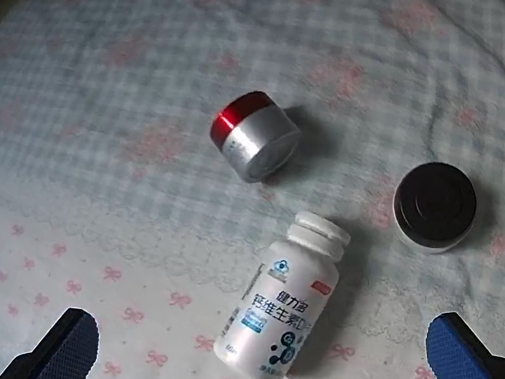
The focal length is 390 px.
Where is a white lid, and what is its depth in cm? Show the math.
Position in the image: (311, 231)
Opposite edges: (294, 222), (344, 246)
Size in the image = sqrt((344 - 294)**2 + (246 - 222)**2) = 55 px
Actual size ~ 3.4 cm
Depth = focal length * actual size / size in the image = 390 * 3.4 / 55 = 24.1 cm
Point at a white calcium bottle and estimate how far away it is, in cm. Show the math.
Position in the image: (265, 331)
Opposite edges: (242, 373), (327, 220)
Size in the image = sqrt((327 - 242)**2 + (373 - 220)**2) = 175 px
Actual size ~ 10.4 cm
Depth = focal length * actual size / size in the image = 390 * 10.4 / 175 = 23.2 cm
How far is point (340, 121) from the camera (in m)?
0.288
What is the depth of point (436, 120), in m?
0.273
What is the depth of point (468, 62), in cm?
27.5
